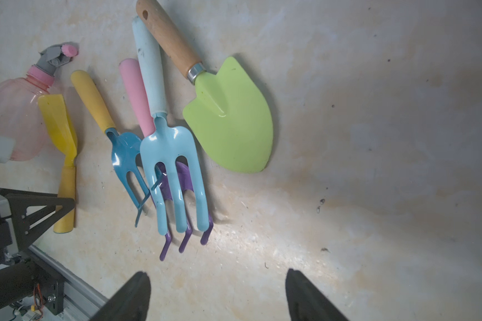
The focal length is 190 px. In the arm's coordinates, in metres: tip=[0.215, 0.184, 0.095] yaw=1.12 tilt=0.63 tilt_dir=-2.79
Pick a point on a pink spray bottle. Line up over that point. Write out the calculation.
Pink spray bottle: pixel (7, 114)
Where the gripper would land: (262, 224)
Error right in the image ≈ -0.352 m
Error up in the image ≈ 0.112 m
Image right, in the arm's axes = (cos(yaw), sin(yaw)) = (cos(1.12), sin(1.12)) = (0.436, 0.900)
Image up, in the arm's axes = (-sin(yaw), cos(yaw)) = (-0.900, 0.436)
Move = error right × image right + error up × image up = -0.352 × (0.436, 0.900) + 0.112 × (-0.900, 0.436) = (-0.254, -0.268) m
New position = tip + move = (0.215, 0.184) + (-0.254, -0.268) = (-0.039, -0.084) m
Length of the move = √((-0.254)² + (-0.268)²) = 0.369 m
Lined up already (within 0.02 m)? 0.369 ≥ 0.02, so no
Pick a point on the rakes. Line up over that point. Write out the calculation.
Rakes: pixel (171, 152)
Where the gripper would land: (262, 224)
Error right in the image ≈ -0.090 m
Error up in the image ≈ 0.061 m
Image right, in the arm's axes = (cos(yaw), sin(yaw)) = (cos(1.12), sin(1.12)) = (0.436, 0.900)
Image up, in the arm's axes = (-sin(yaw), cos(yaw)) = (-0.900, 0.436)
Move = error right × image right + error up × image up = -0.090 × (0.436, 0.900) + 0.061 × (-0.900, 0.436) = (-0.094, -0.054) m
New position = tip + move = (0.215, 0.184) + (-0.094, -0.054) = (0.121, 0.130) m
Length of the move = √((-0.094)² + (-0.054)²) = 0.108 m
Lined up already (within 0.02 m)? 0.108 ≥ 0.02, so no
